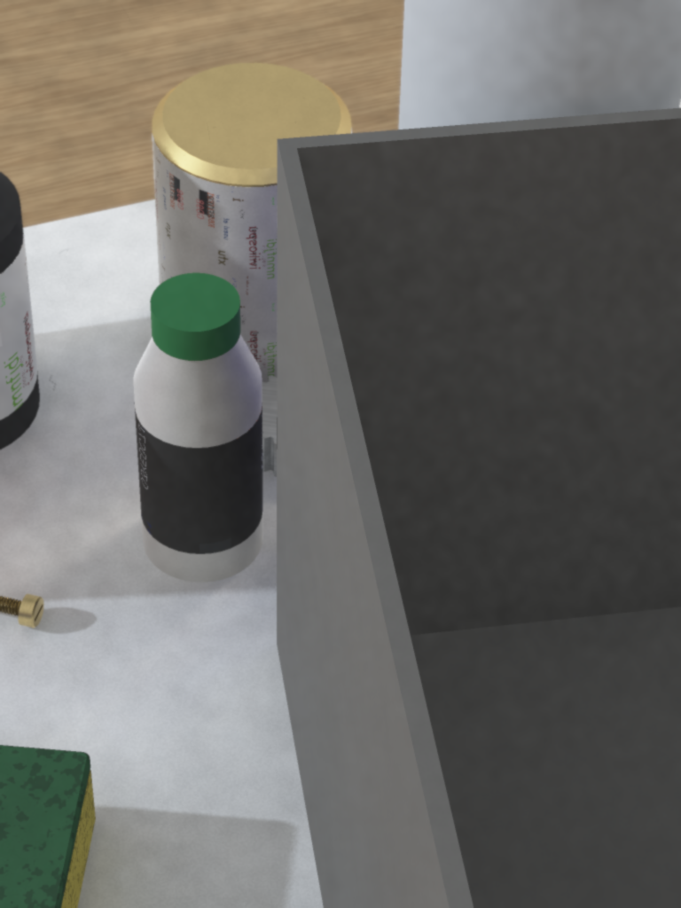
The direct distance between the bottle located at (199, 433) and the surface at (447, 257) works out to 12.9 cm.
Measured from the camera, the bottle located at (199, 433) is 76.5 cm away.
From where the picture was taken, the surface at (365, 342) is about 69.6 cm away.
